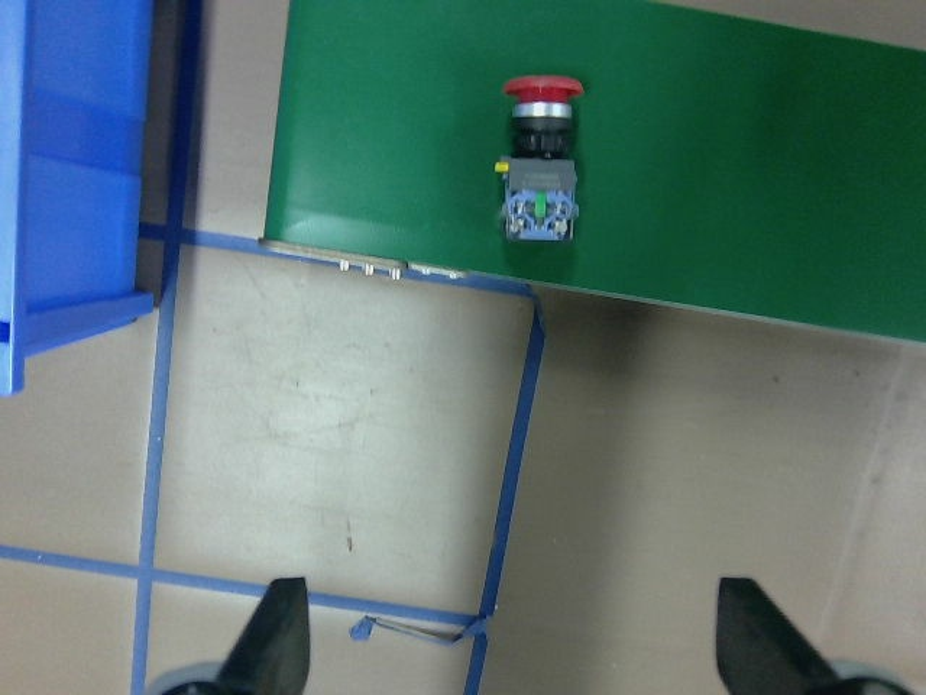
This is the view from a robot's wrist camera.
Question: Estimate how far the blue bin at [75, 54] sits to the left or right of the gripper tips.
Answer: 0.207 m left

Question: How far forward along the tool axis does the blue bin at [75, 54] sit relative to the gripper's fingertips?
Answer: About 0.190 m

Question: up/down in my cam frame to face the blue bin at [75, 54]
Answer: Up

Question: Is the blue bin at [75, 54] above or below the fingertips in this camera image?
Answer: Above

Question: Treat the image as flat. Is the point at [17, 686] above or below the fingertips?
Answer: Below

